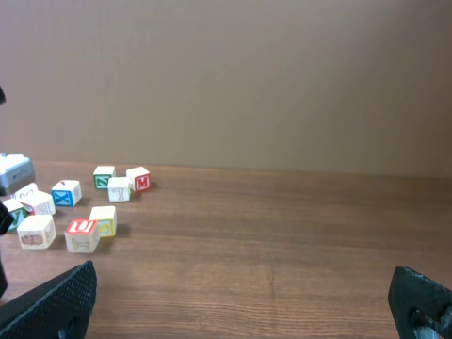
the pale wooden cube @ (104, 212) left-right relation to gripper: Left
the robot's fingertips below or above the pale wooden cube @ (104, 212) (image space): Below
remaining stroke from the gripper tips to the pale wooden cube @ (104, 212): 277 mm
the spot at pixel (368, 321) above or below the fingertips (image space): Below
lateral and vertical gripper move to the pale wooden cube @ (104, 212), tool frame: Left by 188 mm, then down by 153 mm
